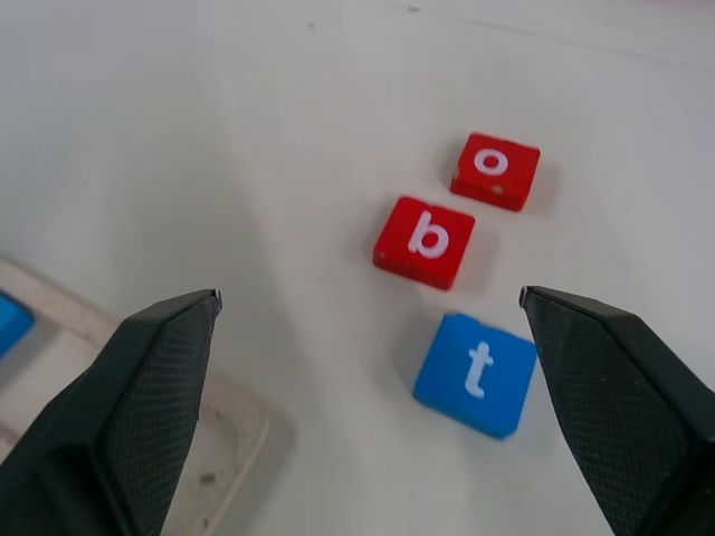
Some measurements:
> Check whether the distance from the camera to the surface at (363, 314) is below 300 mm. (Y/N)
Y.
> Between the surface at (658, 384) and the surface at (379, 193), what's the distance?
Between the surface at (658, 384) and the surface at (379, 193), the distance is 139 mm.
> Can you see whether the surface at (282, 286) or the surface at (153, 432) is farther from the camera?
When the surface at (282, 286) and the surface at (153, 432) are compared by camera distance, the farther is the surface at (282, 286).
> Distance of the surface at (446, 317) from the lens?
The surface at (446, 317) lies at roughly 146 mm from the camera.
> Tell me how far into the scene the surface at (658, 384) sits, measured from the camera.
The surface at (658, 384) has a depth from the camera of 62 mm.
